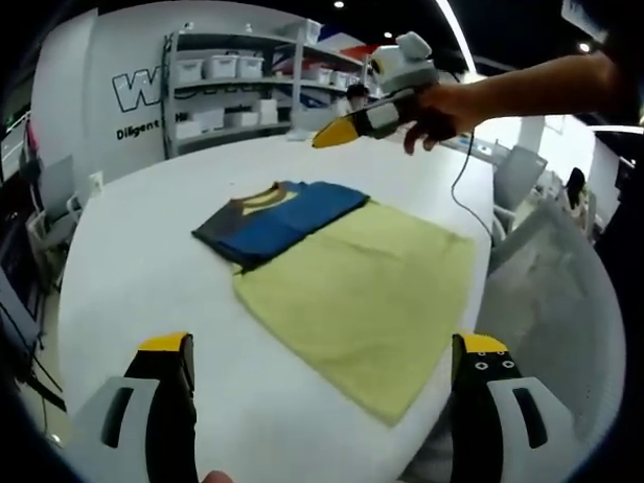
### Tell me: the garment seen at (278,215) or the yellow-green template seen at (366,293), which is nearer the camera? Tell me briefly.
The yellow-green template sits closer.

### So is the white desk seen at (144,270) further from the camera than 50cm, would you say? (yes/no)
No

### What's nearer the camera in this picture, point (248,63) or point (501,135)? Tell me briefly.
Point (248,63) is the nearer one.

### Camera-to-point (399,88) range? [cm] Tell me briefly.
It's about 20.5cm away.

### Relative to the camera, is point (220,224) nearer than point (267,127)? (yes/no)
Yes

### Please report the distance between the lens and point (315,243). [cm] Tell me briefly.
I'd say 34.1cm.

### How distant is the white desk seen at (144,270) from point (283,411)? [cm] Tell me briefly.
Estimated: 27.9cm.

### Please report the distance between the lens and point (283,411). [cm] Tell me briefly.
Maybe 14.5cm.

